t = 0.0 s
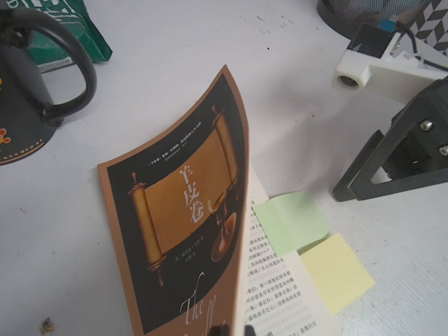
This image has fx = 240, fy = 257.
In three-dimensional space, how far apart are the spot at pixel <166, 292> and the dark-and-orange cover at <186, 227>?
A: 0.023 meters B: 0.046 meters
B
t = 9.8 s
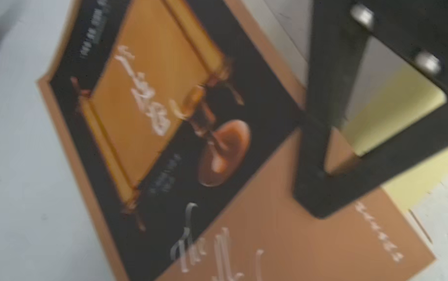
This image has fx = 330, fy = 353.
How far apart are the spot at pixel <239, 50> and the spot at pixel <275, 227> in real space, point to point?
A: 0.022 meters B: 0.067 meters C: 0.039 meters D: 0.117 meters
B
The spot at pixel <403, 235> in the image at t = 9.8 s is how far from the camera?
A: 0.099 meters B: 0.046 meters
A
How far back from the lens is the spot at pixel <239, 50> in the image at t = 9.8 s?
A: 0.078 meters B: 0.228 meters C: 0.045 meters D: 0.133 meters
D
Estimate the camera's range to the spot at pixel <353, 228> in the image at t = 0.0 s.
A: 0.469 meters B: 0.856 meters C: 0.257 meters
C
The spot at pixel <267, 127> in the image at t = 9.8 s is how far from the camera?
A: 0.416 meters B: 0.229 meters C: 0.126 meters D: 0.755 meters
C
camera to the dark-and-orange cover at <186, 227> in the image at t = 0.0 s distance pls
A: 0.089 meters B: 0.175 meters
B
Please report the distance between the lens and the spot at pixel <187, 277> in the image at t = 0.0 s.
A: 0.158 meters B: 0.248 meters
A
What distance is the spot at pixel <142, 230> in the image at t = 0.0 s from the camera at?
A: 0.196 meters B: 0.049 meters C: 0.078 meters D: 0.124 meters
A
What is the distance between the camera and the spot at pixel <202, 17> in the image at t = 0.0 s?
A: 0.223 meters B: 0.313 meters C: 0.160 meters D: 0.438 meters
D
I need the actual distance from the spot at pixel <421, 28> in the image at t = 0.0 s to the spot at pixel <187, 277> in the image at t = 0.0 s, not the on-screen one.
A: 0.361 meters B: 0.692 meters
B
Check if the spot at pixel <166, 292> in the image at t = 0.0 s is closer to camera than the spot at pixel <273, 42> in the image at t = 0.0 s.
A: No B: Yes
B
